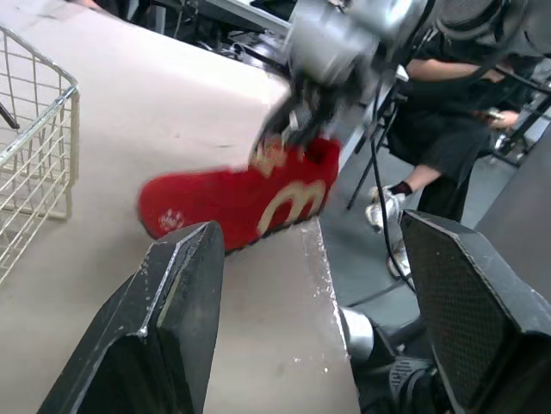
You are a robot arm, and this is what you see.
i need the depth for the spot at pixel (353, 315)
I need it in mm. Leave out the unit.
447
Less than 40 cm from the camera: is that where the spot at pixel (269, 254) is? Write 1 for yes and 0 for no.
1
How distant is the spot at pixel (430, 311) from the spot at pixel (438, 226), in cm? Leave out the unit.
2.1
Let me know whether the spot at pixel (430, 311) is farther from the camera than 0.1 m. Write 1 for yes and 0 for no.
0
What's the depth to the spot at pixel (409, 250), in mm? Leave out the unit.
98
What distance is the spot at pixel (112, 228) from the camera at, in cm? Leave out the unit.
24.9
